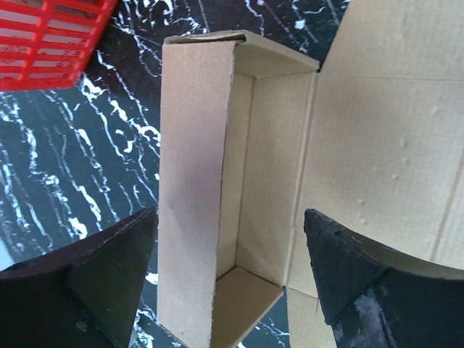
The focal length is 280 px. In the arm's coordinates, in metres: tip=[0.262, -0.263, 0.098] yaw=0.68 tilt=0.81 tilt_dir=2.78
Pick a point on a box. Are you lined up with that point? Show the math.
Box: pixel (270, 138)
Where the gripper would land if it went straight down: (229, 213)
Error right in the picture: about -0.012 m, ignoring height (the point only appears right of the landing spot because of the viewpoint)
Error up in the picture: about 0.035 m
Picture right, in the arm's axes = (cos(yaw), sin(yaw)) = (cos(0.68), sin(0.68)) = (0.778, 0.629)
Picture up, in the arm's axes = (-sin(yaw), cos(yaw)) = (-0.629, 0.778)
Move = error right * picture right + error up * picture up = -0.012 * (0.778, 0.629) + 0.035 * (-0.629, 0.778) = (-0.031, 0.020) m
Goal = tip + move = (0.262, -0.263) + (-0.031, 0.020) = (0.231, -0.243) m
Length of the move = sqrt((-0.031)^2 + 0.020^2) = 0.037 m
Lined up (within 0.02 m)? 0.037 >= 0.02, so no
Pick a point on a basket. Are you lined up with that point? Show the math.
Basket: pixel (48, 36)
Where the gripper would land if it went straight down: (229, 213)
Error right in the picture: about -0.198 m
Error up in the picture: about 0.119 m
Picture right, in the arm's axes = (cos(yaw), sin(yaw)) = (cos(0.68), sin(0.68)) = (0.778, 0.629)
Picture up, in the arm's axes = (-sin(yaw), cos(yaw)) = (-0.629, 0.778)
Move = error right * picture right + error up * picture up = -0.198 * (0.778, 0.629) + 0.119 * (-0.629, 0.778) = (-0.229, -0.032) m
Goal = tip + move = (0.262, -0.263) + (-0.229, -0.032) = (0.033, -0.295) m
Length of the move = sqrt((-0.229)^2 + (-0.032)^2) = 0.231 m
Lined up (within 0.02 m)? 0.231 >= 0.02, so no
